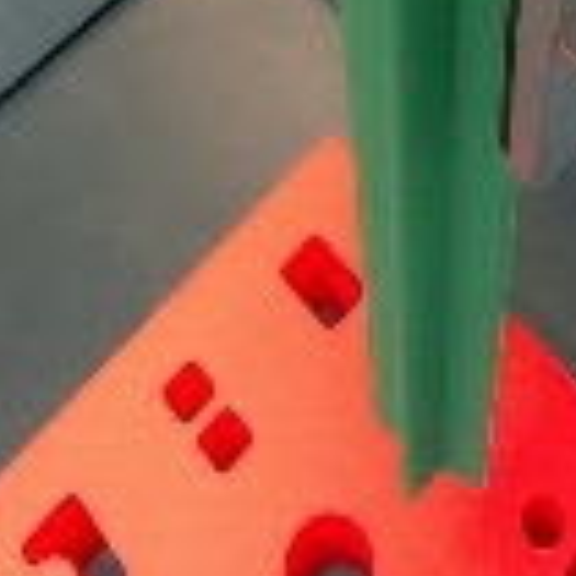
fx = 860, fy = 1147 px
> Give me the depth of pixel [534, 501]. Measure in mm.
346 mm.
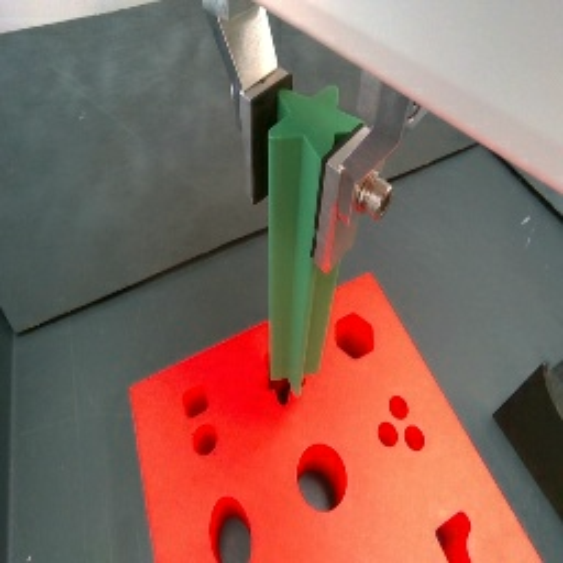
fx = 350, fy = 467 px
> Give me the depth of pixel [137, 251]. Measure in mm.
373 mm.
